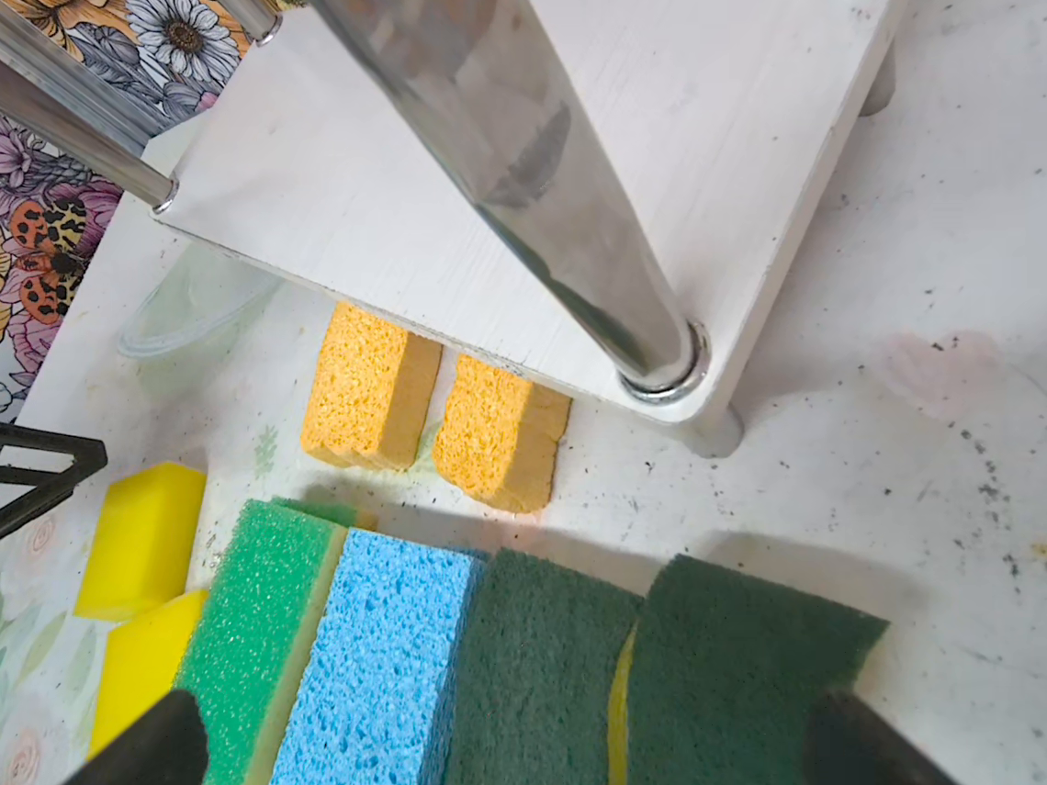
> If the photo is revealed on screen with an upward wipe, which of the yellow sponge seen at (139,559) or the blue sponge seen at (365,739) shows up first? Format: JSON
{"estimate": "the blue sponge"}
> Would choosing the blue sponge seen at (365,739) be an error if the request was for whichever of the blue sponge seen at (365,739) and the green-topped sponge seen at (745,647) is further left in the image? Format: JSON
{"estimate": "no"}
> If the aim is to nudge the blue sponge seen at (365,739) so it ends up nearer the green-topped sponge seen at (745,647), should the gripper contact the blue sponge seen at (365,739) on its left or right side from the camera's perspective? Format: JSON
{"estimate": "left"}
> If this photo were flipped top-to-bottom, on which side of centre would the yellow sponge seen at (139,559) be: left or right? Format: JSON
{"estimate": "left"}
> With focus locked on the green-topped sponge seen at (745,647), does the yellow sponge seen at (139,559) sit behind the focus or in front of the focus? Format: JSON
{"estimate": "behind the focus"}
